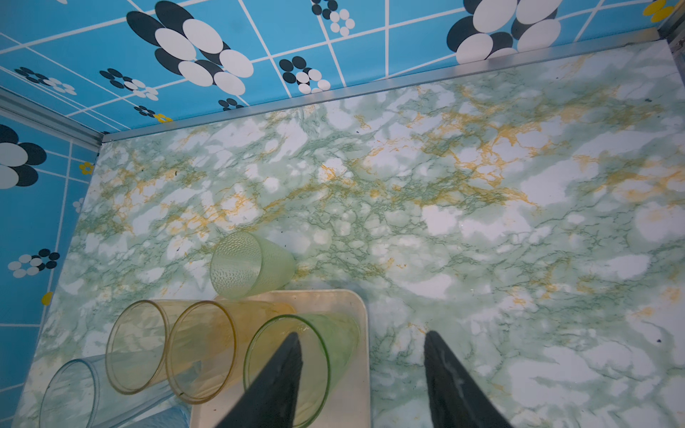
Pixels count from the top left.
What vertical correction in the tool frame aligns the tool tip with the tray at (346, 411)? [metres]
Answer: 0.266 m down.
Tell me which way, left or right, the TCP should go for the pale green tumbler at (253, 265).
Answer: Left.
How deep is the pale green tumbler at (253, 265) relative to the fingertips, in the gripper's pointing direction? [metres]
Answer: Approximately 0.163 m.
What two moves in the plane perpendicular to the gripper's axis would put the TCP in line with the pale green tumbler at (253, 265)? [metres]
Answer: 0.123 m left, then 0.095 m down.
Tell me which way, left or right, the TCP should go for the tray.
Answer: Left.
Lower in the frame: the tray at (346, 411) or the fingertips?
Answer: The tray at (346, 411).
